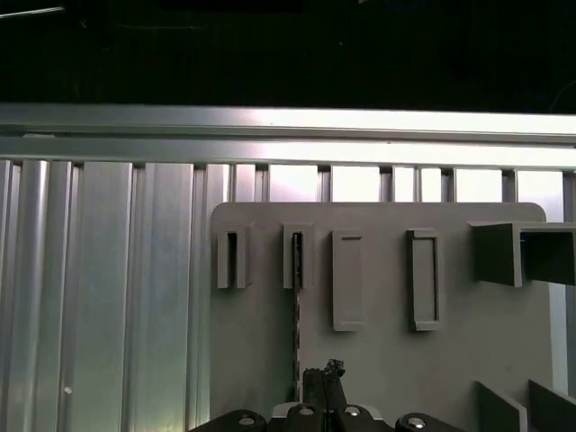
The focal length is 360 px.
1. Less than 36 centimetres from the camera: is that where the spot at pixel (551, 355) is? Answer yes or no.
Yes.
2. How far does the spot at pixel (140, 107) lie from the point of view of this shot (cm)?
About 22 centimetres.
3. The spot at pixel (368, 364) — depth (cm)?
About 21 centimetres.
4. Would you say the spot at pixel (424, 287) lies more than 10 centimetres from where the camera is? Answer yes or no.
Yes.
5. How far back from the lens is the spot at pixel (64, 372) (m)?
About 0.22 metres.
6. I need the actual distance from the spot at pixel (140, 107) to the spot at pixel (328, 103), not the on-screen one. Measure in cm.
About 76 centimetres.
